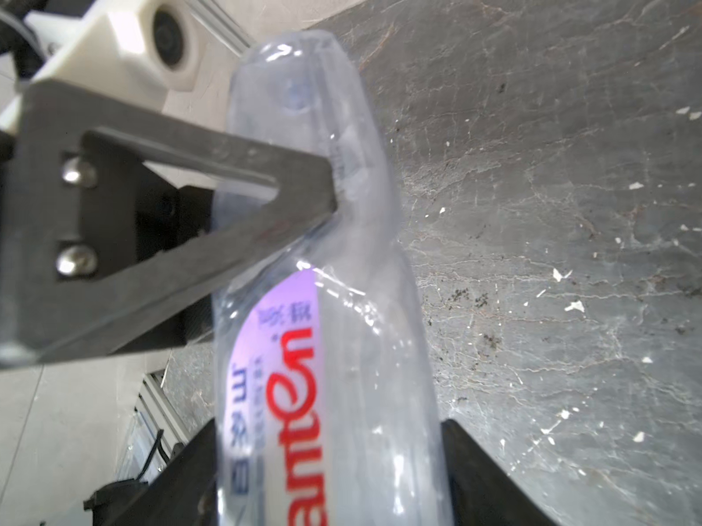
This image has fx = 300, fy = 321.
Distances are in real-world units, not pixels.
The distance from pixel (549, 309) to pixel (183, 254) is 10.2 inches.
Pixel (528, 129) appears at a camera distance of 10.8 inches.
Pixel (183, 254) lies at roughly 2.7 inches from the camera.
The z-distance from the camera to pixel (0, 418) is 18.5 inches.
